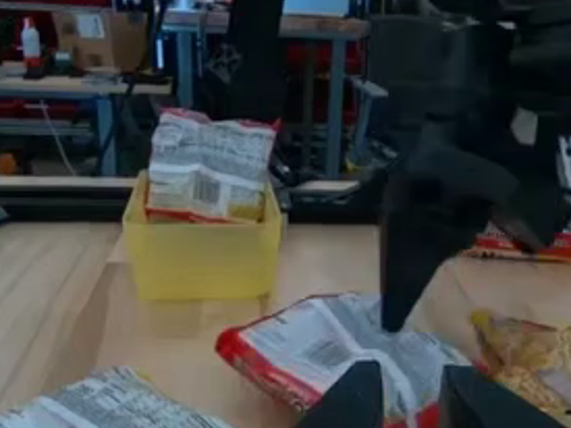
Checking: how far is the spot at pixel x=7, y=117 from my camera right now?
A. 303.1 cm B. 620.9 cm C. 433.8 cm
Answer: A. 303.1 cm
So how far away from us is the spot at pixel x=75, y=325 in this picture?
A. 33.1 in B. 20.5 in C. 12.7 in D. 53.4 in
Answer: B. 20.5 in
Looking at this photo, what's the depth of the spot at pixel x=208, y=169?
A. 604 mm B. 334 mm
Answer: A. 604 mm
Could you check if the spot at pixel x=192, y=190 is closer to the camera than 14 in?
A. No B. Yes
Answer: A. No
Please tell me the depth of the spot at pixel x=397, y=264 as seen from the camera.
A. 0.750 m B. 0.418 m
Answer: B. 0.418 m
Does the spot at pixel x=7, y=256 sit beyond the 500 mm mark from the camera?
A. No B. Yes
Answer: B. Yes
